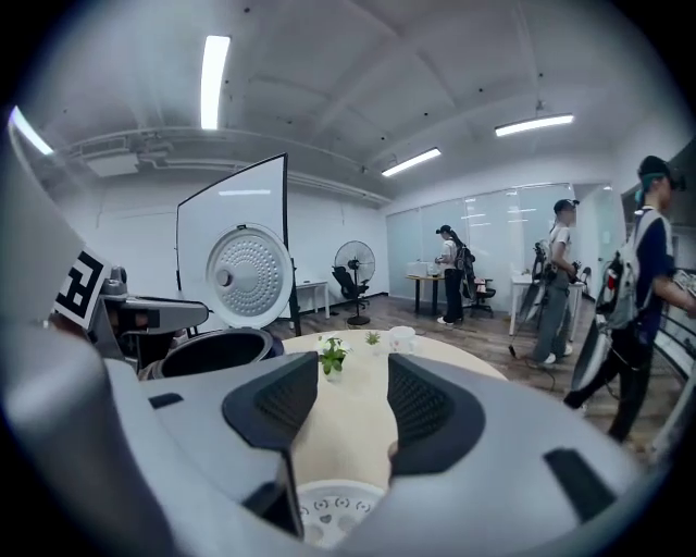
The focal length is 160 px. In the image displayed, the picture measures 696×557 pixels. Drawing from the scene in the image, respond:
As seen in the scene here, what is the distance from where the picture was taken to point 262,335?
0.312 m

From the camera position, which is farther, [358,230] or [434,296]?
[358,230]

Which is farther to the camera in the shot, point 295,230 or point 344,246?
point 295,230

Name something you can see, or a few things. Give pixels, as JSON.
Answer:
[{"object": "tray", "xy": [332, 510]}]

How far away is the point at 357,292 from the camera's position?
322.2 cm

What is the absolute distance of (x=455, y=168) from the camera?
2947mm

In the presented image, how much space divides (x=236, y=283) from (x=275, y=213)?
20.54 inches

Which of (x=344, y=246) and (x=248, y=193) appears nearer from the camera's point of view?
(x=248, y=193)

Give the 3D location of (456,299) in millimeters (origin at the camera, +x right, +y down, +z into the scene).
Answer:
(1626, 390, 2349)

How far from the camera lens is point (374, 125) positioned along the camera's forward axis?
255.8cm

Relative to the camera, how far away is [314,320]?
3065mm

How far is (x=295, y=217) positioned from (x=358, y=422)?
3.506 m

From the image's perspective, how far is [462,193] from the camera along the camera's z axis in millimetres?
2943

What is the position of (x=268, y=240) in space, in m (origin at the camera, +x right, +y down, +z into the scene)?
(-0.208, -0.083, 0.366)

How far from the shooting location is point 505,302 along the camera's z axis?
2480 millimetres

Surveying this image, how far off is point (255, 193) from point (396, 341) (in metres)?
1.007

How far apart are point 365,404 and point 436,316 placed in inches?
115.62

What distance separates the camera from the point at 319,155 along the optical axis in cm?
304.8
